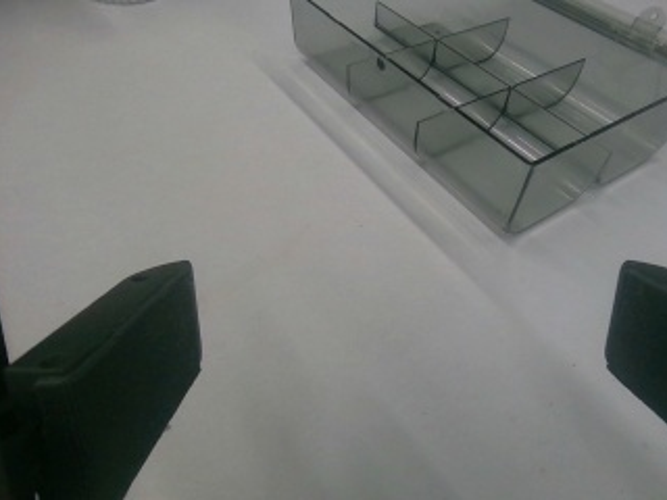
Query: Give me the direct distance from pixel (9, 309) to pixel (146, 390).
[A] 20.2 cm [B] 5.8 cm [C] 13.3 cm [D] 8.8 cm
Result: C
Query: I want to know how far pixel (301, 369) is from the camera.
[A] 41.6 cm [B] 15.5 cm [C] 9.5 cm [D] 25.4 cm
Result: B
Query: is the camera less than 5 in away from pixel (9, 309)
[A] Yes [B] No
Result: B
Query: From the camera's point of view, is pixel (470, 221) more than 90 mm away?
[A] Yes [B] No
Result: A
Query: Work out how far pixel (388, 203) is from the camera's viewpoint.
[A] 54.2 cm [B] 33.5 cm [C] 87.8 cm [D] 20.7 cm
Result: D
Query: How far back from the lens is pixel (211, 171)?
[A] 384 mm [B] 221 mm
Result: B
